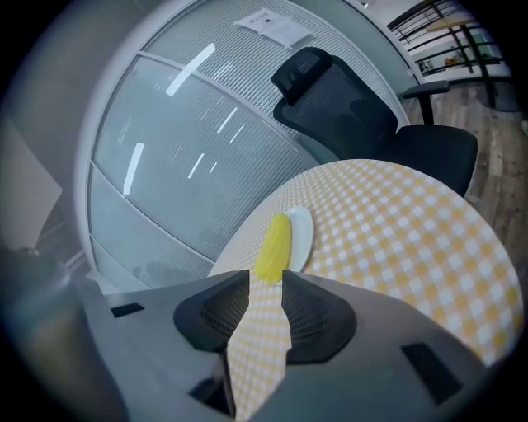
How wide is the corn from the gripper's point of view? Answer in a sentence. The width of the corn is 5.5cm.
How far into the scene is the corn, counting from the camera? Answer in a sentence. The corn sits 20.7cm from the camera.
